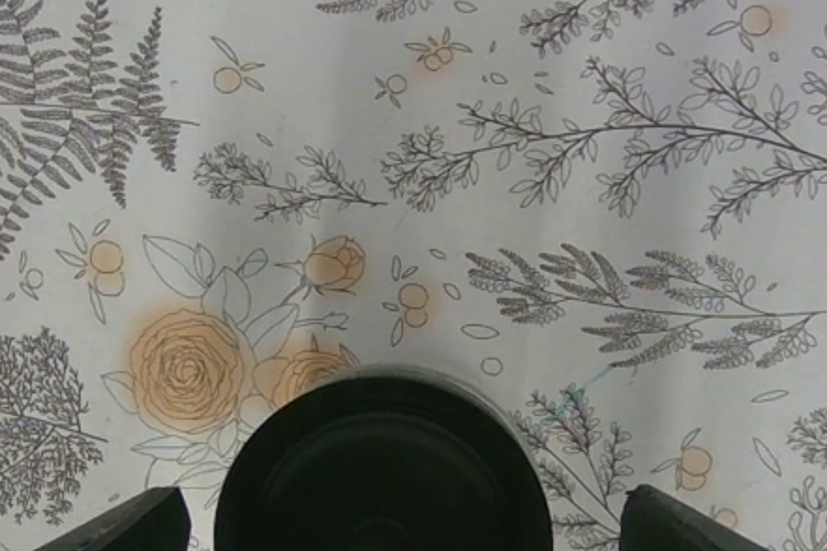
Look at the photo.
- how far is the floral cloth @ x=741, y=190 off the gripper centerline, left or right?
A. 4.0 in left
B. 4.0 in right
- B.
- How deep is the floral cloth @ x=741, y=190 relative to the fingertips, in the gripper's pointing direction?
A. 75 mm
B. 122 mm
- B.
